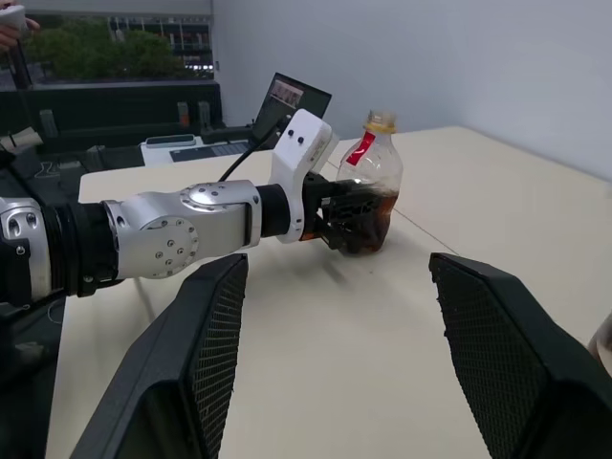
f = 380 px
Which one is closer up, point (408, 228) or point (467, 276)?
Going with point (467, 276).
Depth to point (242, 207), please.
Looks like 302 mm.
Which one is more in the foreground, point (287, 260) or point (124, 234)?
Point (124, 234) sits closer.
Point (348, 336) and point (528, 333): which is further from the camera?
Point (348, 336) lies farther out.
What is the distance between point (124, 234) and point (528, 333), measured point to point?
approx 245 mm
